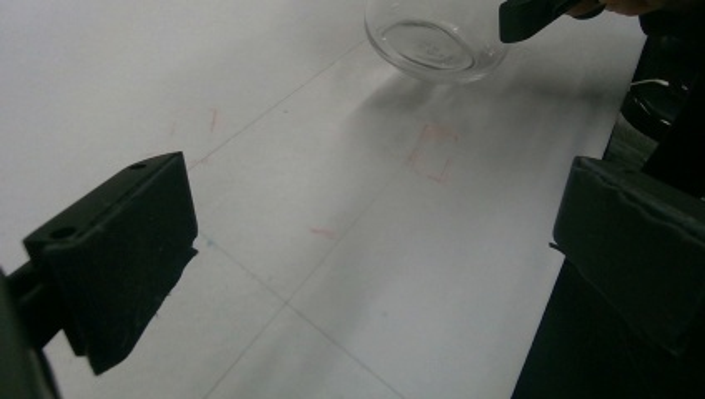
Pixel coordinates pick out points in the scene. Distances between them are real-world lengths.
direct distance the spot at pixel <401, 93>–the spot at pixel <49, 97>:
225 mm
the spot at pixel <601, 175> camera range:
73 mm
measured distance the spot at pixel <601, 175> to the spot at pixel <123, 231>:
92 mm
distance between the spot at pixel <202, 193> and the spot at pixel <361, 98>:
126 mm
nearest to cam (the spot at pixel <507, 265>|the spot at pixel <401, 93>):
The spot at pixel <507, 265>
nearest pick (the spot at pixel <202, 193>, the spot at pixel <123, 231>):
The spot at pixel <123, 231>
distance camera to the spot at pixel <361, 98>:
256 mm
